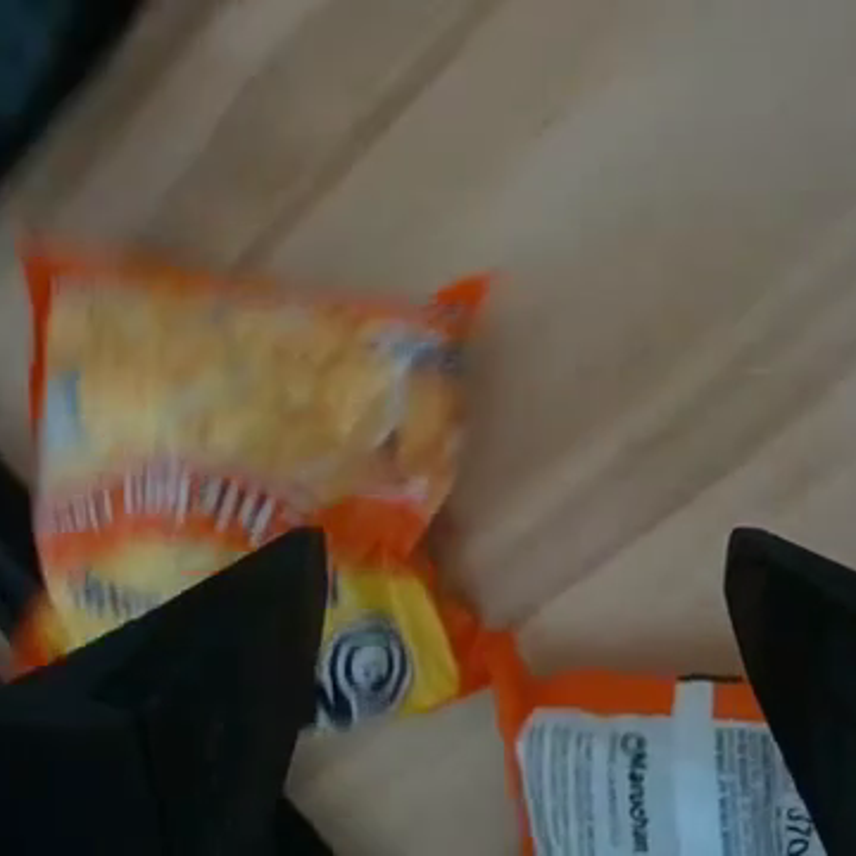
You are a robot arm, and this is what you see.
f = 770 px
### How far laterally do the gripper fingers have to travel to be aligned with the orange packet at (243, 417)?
left by 60 millimeters

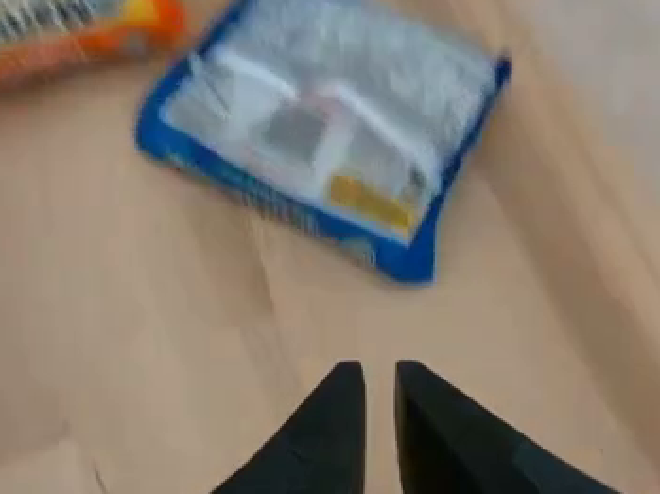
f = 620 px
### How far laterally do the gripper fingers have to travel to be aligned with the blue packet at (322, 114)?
left by 12 millimeters

